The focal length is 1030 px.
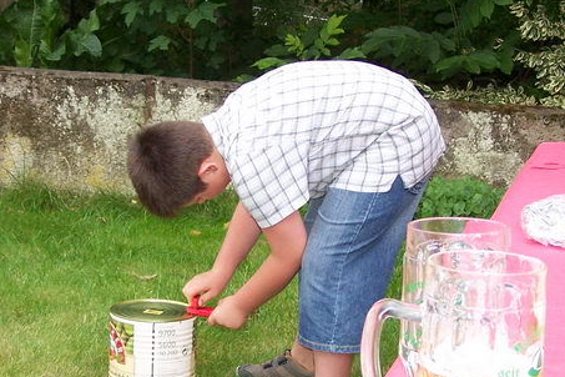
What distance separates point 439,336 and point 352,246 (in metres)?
1.97

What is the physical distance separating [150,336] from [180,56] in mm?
3608

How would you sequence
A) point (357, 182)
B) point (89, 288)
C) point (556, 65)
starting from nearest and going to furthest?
point (357, 182) → point (89, 288) → point (556, 65)

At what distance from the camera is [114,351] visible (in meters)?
3.19

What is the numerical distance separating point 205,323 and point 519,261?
3019mm

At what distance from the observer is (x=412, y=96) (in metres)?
2.98

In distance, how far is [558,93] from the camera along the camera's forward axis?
5083mm

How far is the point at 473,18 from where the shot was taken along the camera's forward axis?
524cm

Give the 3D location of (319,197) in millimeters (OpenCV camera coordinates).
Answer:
(113, 29, 3153)

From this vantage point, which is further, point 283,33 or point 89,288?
point 283,33

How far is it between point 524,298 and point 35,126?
5135 mm

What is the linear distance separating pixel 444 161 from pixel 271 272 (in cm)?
255

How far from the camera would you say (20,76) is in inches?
227

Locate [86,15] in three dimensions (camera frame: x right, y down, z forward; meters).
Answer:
(-1.31, -1.15, 6.85)

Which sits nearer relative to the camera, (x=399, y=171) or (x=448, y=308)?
(x=448, y=308)

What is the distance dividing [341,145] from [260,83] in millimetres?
289

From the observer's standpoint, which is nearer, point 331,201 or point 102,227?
point 331,201

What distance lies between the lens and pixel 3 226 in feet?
17.1

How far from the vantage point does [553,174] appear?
2.64m

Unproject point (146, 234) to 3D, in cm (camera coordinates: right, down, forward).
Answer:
(-68, 23, 511)

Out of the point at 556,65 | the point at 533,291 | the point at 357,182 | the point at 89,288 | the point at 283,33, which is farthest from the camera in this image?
the point at 283,33

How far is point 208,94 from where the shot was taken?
5.48 meters

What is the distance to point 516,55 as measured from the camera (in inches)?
210
